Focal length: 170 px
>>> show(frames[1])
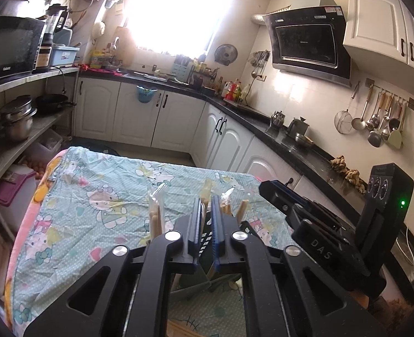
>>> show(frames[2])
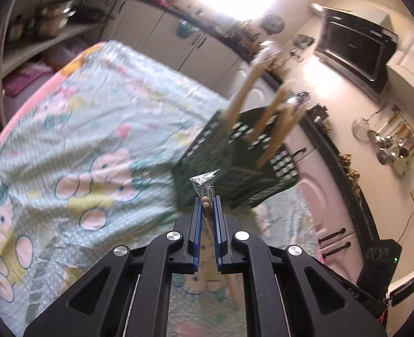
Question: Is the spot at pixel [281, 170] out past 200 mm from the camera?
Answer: Yes.

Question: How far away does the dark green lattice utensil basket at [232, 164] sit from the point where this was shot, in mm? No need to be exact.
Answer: Roughly 161 mm.

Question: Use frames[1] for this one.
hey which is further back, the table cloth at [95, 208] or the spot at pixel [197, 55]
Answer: The spot at pixel [197, 55].

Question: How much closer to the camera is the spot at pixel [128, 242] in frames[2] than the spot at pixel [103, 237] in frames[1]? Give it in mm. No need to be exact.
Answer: 109 mm.

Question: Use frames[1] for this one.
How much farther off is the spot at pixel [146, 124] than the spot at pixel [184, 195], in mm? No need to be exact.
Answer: Roughly 1030 mm.

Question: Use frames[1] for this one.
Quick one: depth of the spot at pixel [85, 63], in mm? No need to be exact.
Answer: Roughly 1165 mm.

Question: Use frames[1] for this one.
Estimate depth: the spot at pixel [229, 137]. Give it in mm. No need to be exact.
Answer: Roughly 1157 mm.

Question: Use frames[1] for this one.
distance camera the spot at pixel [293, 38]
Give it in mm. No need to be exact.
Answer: Roughly 986 mm.

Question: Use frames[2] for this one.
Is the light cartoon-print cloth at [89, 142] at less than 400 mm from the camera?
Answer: Yes.

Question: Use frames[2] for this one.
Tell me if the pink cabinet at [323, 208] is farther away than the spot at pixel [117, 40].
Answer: No.

